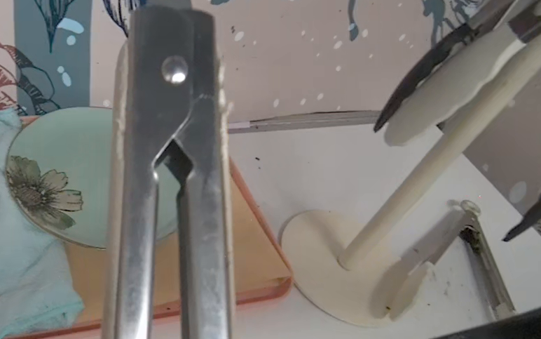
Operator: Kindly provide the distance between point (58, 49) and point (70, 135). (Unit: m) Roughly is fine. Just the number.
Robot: 0.09
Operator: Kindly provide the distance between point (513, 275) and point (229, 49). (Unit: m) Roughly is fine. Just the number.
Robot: 0.41
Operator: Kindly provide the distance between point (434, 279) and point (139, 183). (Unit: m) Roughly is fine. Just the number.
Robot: 0.54
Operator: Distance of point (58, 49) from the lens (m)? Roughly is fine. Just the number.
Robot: 0.50
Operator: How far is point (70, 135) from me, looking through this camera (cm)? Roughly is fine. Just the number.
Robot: 50
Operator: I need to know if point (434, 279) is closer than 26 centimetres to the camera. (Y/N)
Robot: N.
